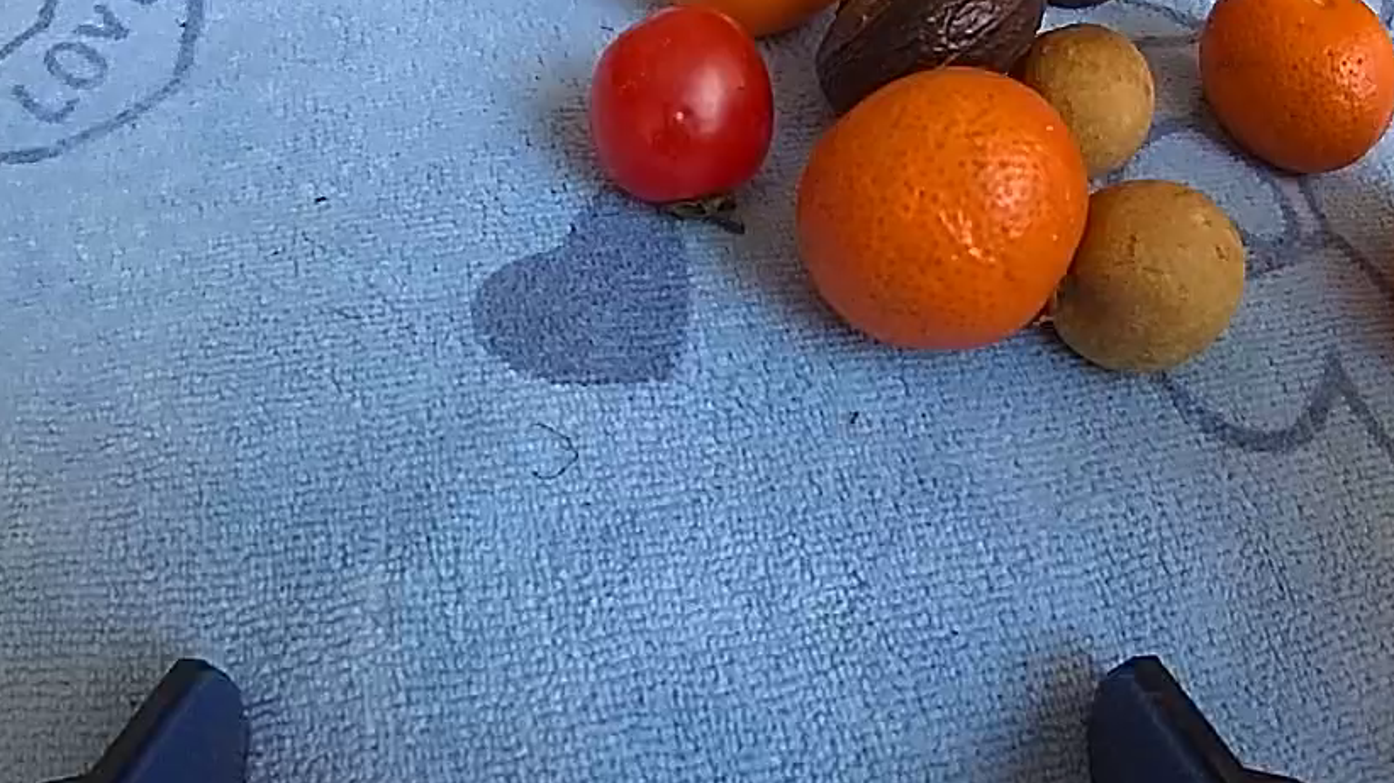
Query: From where this photo was taken, how far away is the orange fruit at (942, 207)?
Result: The depth of the orange fruit at (942, 207) is 11.8cm.
Query: From where this photo was taken, how far away is the red tomato at (677, 100)?
Result: The depth of the red tomato at (677, 100) is 14.0cm.
Query: would the red tomato at (677, 100) be more than 5cm across
Result: nope
Query: dist the red tomato at (677, 100) to the orange fruit at (942, 207)?
Result: distance from the red tomato at (677, 100) to the orange fruit at (942, 207) is roughly 4.2cm
